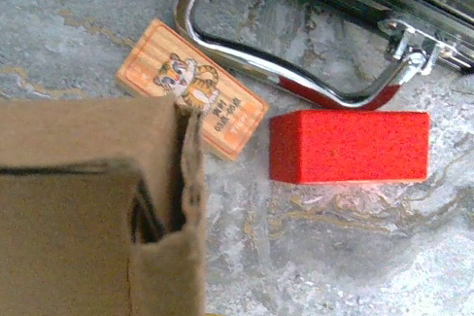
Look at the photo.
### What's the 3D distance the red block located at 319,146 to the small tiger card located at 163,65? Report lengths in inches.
2.7

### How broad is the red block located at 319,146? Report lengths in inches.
1.1

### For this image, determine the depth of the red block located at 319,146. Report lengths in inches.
5.9

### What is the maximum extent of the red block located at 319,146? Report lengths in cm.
6.5

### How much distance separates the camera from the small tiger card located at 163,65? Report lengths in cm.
15.1

